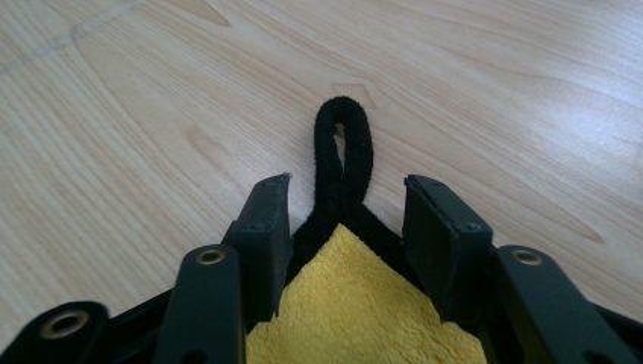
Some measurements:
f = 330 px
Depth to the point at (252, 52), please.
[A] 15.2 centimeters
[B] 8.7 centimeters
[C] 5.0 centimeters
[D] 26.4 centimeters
A
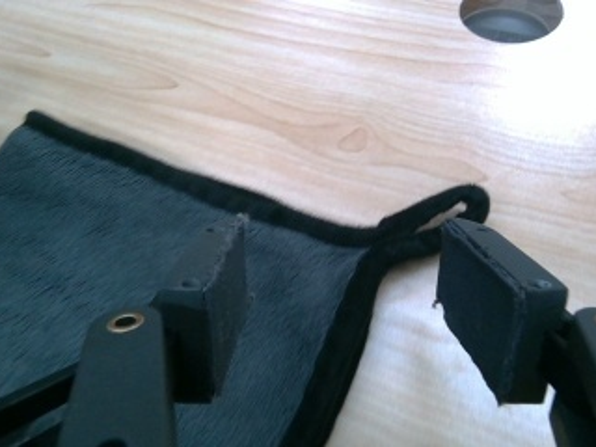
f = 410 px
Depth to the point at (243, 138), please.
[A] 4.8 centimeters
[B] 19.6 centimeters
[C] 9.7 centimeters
B
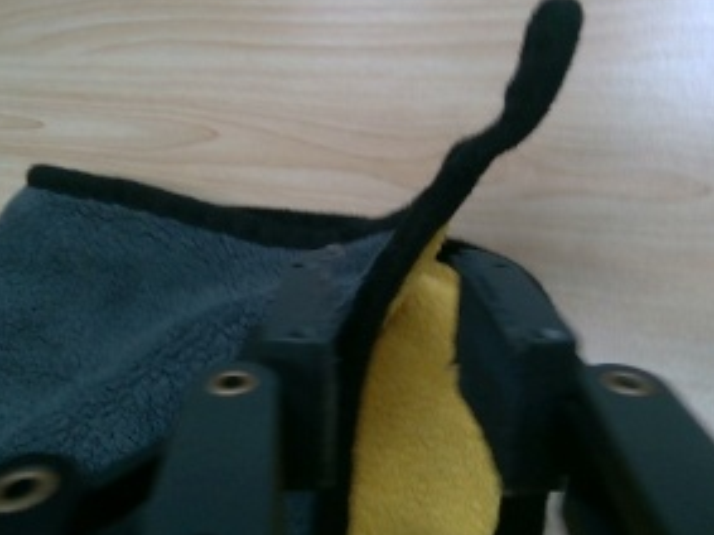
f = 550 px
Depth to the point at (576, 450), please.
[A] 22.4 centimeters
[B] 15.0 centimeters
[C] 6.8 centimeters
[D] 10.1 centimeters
C
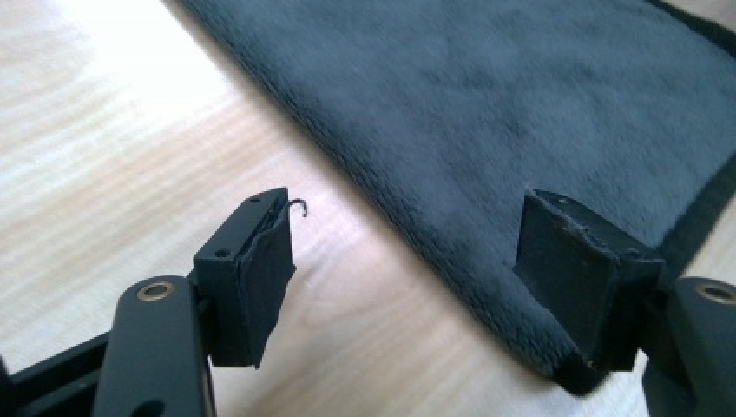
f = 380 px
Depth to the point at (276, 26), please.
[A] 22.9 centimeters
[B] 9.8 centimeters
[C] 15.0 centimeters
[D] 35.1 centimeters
C
